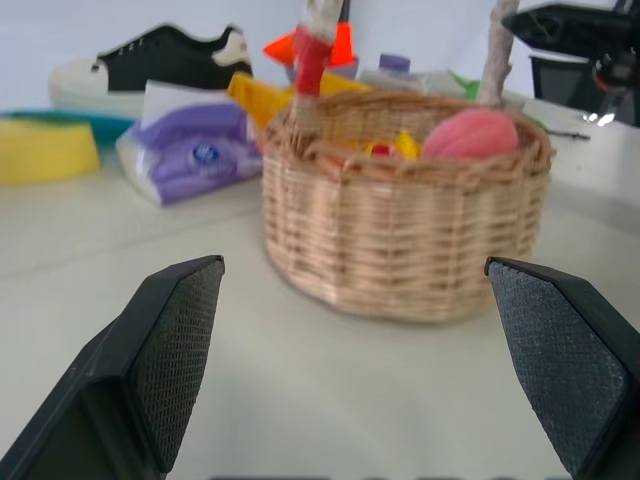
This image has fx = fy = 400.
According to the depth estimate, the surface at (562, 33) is 0.286 m from the camera.
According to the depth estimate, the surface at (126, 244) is 0.318 m from the camera.
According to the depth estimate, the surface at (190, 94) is 0.369 m from the camera.
